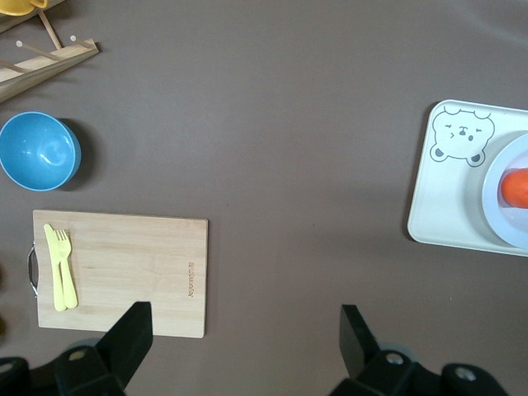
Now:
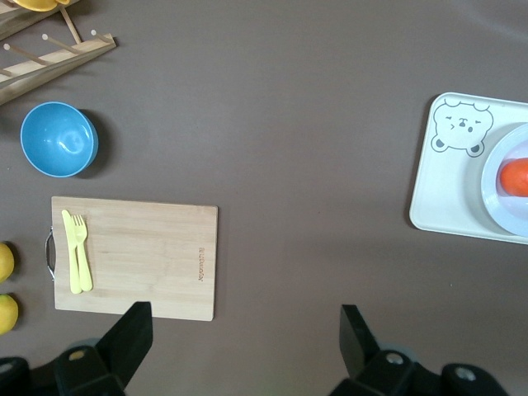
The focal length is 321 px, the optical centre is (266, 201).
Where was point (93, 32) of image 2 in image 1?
[73, 38]
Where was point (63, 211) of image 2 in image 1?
[46, 226]
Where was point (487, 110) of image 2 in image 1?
[489, 117]
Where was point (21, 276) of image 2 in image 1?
[2, 293]
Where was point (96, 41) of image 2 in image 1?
[76, 47]
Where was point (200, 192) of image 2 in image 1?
[189, 205]
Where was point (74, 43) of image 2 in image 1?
[54, 49]
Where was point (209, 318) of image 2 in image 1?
[200, 335]
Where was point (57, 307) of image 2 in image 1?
[40, 325]
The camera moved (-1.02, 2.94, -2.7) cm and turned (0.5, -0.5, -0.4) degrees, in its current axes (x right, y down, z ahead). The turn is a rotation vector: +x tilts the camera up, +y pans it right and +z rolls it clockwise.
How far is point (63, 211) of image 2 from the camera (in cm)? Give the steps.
In image 1: (46, 226)
Lens distortion: small
Corrected for the turn = (46, 226) rotated by (-0.5, 0.5, 0.4) degrees = (50, 227)
Parallax in y = 227 - 211 = 16 px
Pixels from centre = 227 - 201 = 26 px
Depth = (focal length × move down - pixels from centre × move ahead) / parallax = (321 × 2.94 - 26 × (-2.7)) / 16 = (943.74 - (-70.2)) / 16 = 1013.94 / 16 = 63.4 cm
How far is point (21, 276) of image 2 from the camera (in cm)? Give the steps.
In image 1: (2, 293)
Lens distortion: small
Corrected for the turn = (2, 293) rotated by (-0.5, 0.5, 0.4) degrees = (5, 294)
Parallax in y = 294 - 276 = 18 px
Pixels from centre = 294 - 201 = 93 px
Depth = (focal length × move down - pixels from centre × move ahead) / parallax = (321 × 2.94 - 93 × (-2.7)) / 18 = (943.74 - (-251.1)) / 18 = 1194.84 / 18 = 66.4 cm
